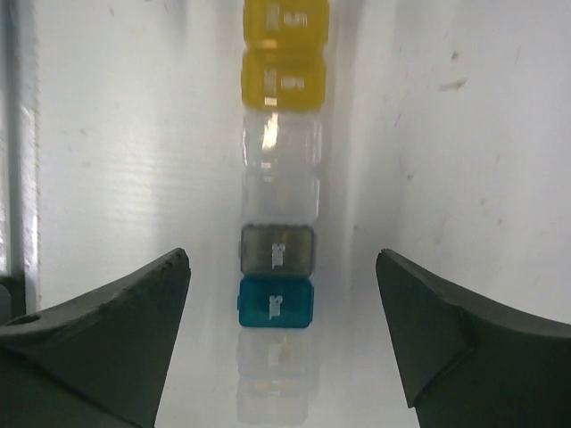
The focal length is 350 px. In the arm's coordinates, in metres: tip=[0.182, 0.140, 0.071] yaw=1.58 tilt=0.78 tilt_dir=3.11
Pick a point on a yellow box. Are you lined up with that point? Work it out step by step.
Yellow box: at (277, 24)
Where the gripper would land if lowered vertically: (282, 243)
Error right in the picture ~ -0.003 m
Error up in the picture ~ 0.108 m
Picture right, in the arm's axes = (cos(yaw), sin(yaw)) = (cos(1.58), sin(1.58)) = (-0.009, 1.000)
Picture up, in the arm's axes = (-sin(yaw), cos(yaw)) = (-1.000, -0.009)
Move = error right * picture right + error up * picture up = -0.003 * (-0.009, 1.000) + 0.108 * (-1.000, -0.009) = (-0.108, -0.004) m
New position = tip + move = (0.182, 0.140) + (-0.108, -0.004) = (0.074, 0.136) m
Distance to move = sqrt((-0.108)**2 + (-0.004)**2) = 0.108 m
Lined up (within 0.02 m)? 0.108 >= 0.02, so no
